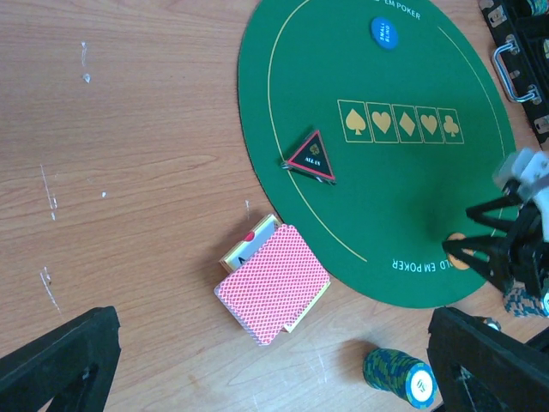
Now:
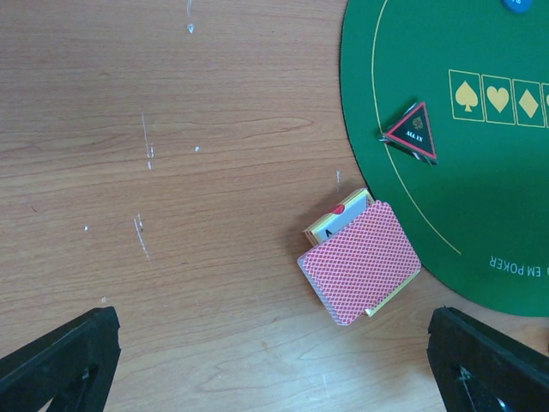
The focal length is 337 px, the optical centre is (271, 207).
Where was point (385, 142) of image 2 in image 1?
[288, 169]
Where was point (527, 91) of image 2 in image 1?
[404, 113]
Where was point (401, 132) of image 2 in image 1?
[300, 159]
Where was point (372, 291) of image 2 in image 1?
[287, 308]
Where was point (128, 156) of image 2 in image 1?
[28, 210]
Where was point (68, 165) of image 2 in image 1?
out of view
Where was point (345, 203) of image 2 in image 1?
[254, 230]
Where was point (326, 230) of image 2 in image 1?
[239, 258]
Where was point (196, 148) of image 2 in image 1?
[103, 194]
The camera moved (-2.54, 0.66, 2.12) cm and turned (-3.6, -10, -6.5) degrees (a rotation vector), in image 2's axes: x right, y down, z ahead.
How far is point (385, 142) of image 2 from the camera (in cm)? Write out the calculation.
Same point in image 1: (288, 169)
Lens distortion: small
With the camera's turn undone = (288, 169) rotated by (3.6, 10, 6.5) degrees = (354, 152)
Disparity in x = 354 − 385 = -31 px
Pixels from centre = 354 − 271 = 83 px
Depth = (focal length × move right − pixels from centre × move ahead) ÷ disparity = (337 × (-2.54) − 83 × 2.12) ÷ (-31) = (-855.98 − 175.96) ÷ (-31) = -1031.94 ÷ (-31) = 33.3 cm
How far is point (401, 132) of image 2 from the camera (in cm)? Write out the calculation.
Same point in image 1: (300, 159)
Lens distortion: small
With the camera's turn undone = (300, 159) rotated by (3.6, 10, 6.5) degrees = (368, 142)
Disparity in x = 368 − 401 = -33 px
Pixels from centre = 368 − 271 = 97 px
Depth = (focal length × move right − pixels from centre × move ahead) ÷ disparity = (337 × (-2.54) − 97 × 2.12) ÷ (-33) = (-855.98 − 205.64) ÷ (-33) = -1061.62 ÷ (-33) = 32.2 cm
